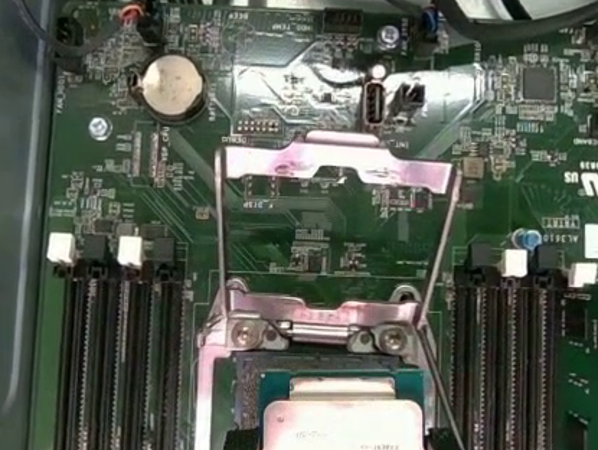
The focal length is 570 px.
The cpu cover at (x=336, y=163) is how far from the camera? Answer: 14.1 cm
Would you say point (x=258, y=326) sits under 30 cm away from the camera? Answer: Yes
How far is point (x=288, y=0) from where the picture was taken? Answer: 20.7 cm
